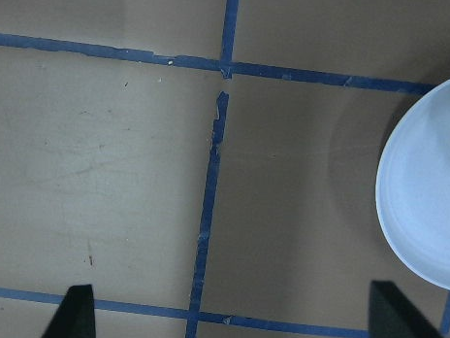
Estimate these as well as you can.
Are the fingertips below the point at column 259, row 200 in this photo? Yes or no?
Yes.
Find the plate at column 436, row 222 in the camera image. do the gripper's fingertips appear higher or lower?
The gripper's fingertips are lower in the camera image.
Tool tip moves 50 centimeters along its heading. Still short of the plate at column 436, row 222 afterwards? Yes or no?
No.
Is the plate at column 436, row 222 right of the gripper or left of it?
Pretty sure it's right.
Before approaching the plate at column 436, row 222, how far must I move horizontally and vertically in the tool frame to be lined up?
The gripper should go 20.9 centimeters to the right and 5.1 centimeters down.
